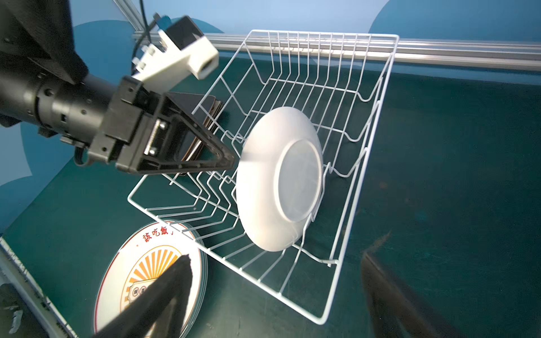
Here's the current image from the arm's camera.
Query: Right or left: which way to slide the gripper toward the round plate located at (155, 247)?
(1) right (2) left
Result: (2) left
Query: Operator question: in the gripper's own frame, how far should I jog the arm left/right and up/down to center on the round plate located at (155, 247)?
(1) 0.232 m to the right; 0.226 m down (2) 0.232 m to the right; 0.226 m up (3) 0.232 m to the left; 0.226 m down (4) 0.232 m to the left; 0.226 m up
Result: (3) 0.232 m to the left; 0.226 m down
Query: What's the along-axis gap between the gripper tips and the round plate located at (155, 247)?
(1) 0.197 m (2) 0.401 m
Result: (1) 0.197 m
